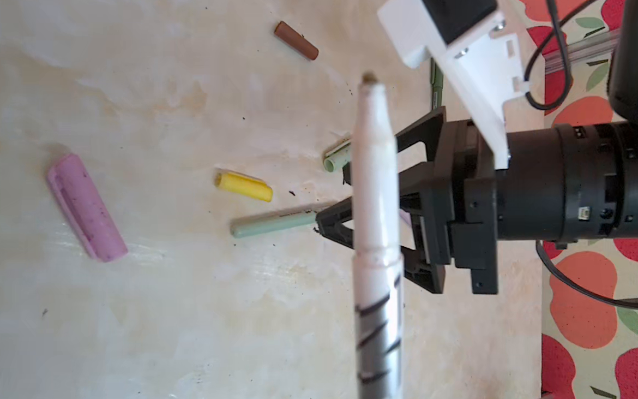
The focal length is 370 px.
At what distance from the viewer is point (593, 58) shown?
77.4cm

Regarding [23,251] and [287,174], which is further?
[287,174]

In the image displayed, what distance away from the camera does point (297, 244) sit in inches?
12.69

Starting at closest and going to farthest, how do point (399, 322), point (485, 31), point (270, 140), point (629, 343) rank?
point (399, 322)
point (485, 31)
point (270, 140)
point (629, 343)

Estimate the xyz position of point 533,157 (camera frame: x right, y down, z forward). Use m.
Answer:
(0.107, -0.020, 0.168)

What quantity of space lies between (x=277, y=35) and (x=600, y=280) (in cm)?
76.0

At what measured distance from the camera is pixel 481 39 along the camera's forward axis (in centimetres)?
15.6

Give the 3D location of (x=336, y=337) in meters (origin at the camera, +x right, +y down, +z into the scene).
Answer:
(0.018, 0.121, 0.340)

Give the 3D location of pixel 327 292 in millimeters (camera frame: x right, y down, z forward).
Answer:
(10, 81, 338)

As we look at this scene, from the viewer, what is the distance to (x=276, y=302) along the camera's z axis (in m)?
0.304

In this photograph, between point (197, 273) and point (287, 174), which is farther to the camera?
point (287, 174)

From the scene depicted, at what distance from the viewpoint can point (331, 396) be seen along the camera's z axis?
0.329 metres

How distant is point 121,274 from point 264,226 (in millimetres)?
98

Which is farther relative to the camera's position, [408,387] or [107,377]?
[408,387]

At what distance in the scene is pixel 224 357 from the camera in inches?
10.77

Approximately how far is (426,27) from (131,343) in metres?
0.234

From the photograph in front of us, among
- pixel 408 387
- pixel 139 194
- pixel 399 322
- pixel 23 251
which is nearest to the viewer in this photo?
pixel 399 322

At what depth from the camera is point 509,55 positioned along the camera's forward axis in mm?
164

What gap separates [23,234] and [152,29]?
0.456 ft

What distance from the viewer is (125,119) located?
25.2cm

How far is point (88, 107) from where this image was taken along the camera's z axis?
240 millimetres

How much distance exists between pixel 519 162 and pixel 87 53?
0.824ft

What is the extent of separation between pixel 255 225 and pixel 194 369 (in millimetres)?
102
